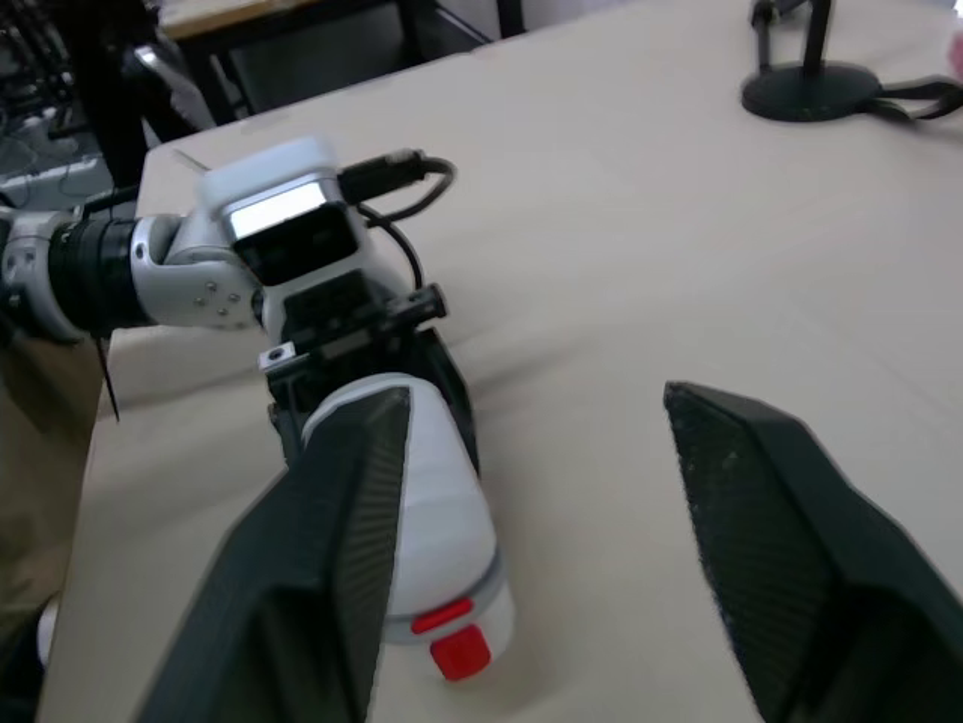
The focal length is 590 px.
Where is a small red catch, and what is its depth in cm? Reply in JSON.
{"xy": [450, 640], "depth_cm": 16.6}
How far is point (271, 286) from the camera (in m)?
0.223
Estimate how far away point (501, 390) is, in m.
0.295
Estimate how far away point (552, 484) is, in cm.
25.0
